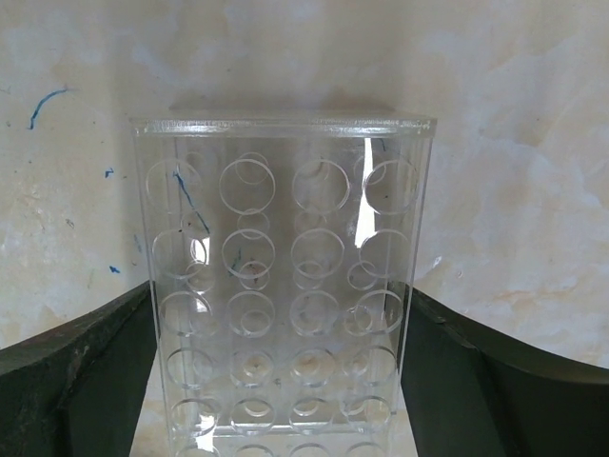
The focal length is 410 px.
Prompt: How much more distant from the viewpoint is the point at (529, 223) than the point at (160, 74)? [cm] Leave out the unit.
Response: 2.6

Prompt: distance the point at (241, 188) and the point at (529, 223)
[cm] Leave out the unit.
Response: 10.4

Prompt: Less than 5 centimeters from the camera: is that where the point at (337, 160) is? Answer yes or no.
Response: No

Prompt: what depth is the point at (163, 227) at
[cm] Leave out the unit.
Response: 14.0

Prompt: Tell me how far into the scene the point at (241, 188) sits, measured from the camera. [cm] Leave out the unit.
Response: 13.5

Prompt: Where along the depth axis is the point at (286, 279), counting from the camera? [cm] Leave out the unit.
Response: 14.5

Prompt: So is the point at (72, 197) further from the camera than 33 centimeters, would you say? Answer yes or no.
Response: No

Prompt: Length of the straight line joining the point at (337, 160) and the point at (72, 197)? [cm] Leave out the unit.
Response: 9.0

